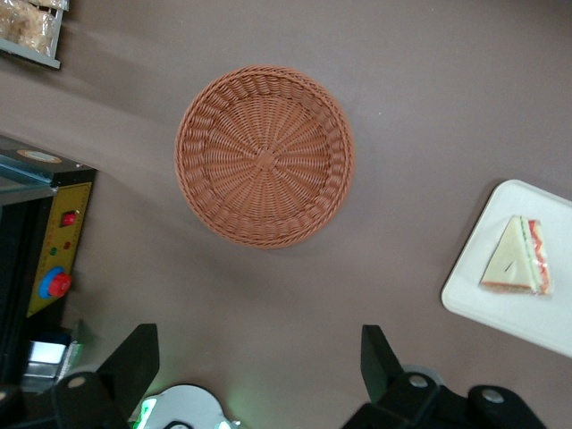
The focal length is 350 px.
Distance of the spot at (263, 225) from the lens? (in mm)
615 millimeters.
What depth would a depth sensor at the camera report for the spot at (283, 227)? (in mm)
609 millimeters.
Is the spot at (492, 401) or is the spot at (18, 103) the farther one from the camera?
The spot at (18, 103).
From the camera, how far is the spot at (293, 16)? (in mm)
569 millimeters.
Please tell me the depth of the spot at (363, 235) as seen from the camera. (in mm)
639 millimeters.
